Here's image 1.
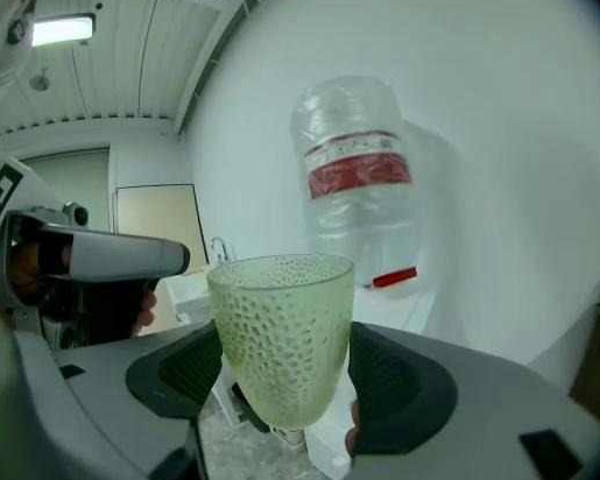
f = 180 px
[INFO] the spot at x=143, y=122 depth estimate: 1559 mm
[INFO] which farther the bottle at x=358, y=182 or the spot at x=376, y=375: The bottle at x=358, y=182
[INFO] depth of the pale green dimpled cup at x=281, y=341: 64 mm
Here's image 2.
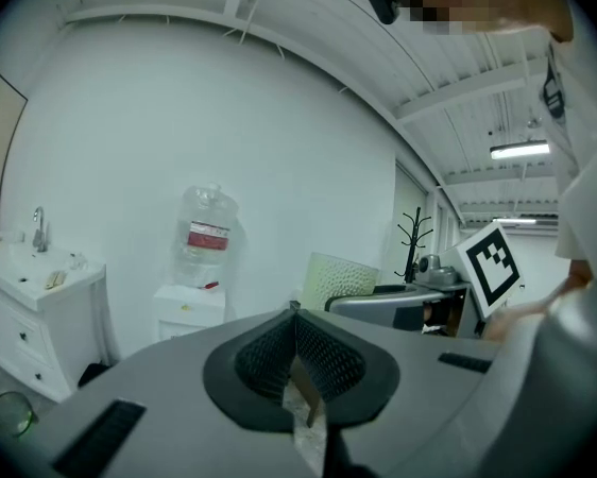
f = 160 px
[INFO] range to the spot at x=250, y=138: 893 mm
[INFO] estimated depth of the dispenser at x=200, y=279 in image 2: 610 mm
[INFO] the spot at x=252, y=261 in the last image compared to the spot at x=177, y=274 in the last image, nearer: The spot at x=177, y=274 in the last image
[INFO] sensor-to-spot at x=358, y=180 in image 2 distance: 1376 mm
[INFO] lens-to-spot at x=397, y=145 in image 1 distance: 283 mm
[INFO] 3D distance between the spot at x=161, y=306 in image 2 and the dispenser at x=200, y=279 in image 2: 190 mm
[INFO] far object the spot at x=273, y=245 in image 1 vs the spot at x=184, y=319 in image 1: The spot at x=273, y=245 in image 1
